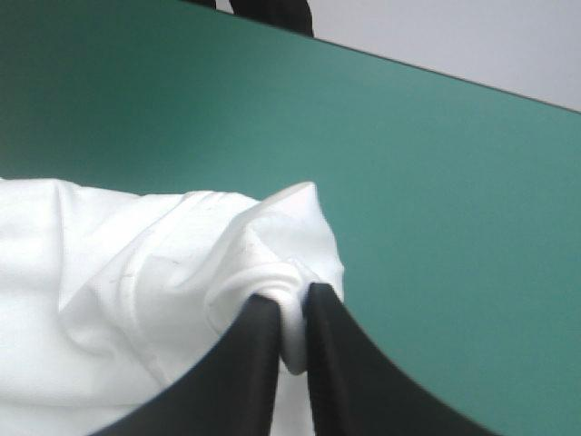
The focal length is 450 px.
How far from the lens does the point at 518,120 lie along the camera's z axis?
1.080 ft

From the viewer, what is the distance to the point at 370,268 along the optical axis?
260 mm

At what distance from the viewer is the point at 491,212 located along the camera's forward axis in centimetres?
28.9

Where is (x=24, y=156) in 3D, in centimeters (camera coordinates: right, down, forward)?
(-15.4, -2.3, 26.4)

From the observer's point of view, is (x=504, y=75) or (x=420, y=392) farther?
(x=504, y=75)

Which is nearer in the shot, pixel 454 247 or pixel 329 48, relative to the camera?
pixel 454 247

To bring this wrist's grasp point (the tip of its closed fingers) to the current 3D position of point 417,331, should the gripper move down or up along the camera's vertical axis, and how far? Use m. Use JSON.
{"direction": "down", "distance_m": 0.041}

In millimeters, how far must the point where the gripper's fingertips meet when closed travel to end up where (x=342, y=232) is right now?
149

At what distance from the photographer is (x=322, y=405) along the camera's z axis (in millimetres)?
85

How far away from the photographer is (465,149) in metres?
0.31

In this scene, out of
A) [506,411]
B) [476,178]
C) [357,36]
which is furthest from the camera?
[357,36]

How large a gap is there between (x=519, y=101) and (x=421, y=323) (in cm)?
19.4

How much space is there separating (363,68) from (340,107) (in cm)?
4.3

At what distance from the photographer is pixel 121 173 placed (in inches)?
10.52

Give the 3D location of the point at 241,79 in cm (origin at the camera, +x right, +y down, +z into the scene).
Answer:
(-3.4, -8.2, 31.2)

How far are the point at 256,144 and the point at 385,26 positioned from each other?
129.9 cm

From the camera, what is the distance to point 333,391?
0.07 meters

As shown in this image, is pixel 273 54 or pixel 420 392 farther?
pixel 273 54

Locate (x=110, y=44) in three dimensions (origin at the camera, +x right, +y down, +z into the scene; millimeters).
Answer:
(-123, -105, 312)

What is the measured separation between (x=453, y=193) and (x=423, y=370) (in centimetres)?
11.3

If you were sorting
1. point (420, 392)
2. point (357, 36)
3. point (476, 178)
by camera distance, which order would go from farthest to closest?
point (357, 36) > point (476, 178) > point (420, 392)

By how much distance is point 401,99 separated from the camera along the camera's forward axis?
324mm

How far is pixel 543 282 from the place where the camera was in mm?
270

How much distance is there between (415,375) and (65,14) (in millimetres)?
325

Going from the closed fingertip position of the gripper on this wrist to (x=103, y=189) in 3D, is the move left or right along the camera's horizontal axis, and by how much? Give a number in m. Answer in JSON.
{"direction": "left", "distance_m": 0.109}

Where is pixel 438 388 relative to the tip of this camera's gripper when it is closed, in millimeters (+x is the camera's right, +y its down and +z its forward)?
(76, 67, 111)

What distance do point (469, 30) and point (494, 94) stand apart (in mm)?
1311
